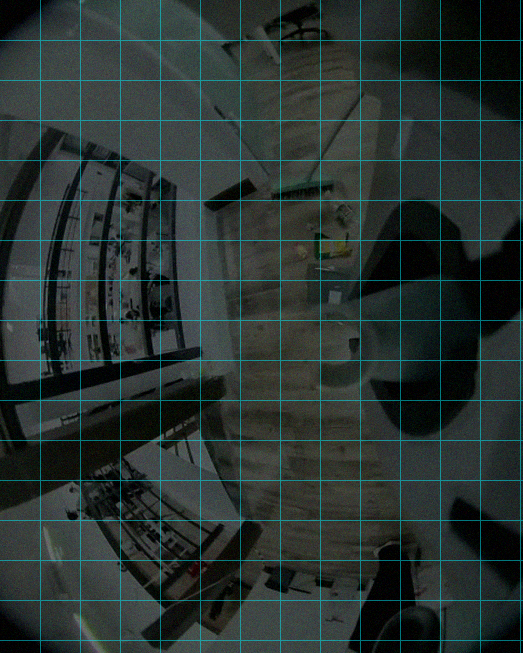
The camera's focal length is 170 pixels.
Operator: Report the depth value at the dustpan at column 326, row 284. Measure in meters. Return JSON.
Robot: {"result_m": 0.728}
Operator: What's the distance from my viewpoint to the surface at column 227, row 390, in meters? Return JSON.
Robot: {"result_m": 1.024}
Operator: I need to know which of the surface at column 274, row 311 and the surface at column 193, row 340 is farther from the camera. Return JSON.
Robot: {"result": "surface at column 193, row 340"}
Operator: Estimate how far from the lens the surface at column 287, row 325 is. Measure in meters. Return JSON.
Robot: {"result_m": 0.834}
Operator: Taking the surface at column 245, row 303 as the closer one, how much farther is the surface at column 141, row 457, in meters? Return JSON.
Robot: {"result_m": 1.157}
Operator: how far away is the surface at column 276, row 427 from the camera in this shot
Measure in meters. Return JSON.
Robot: {"result_m": 0.886}
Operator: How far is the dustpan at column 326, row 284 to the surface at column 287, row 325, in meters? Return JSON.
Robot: {"result_m": 0.270}
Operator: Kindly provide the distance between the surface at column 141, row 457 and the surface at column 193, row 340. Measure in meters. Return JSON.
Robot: {"result_m": 2.823}
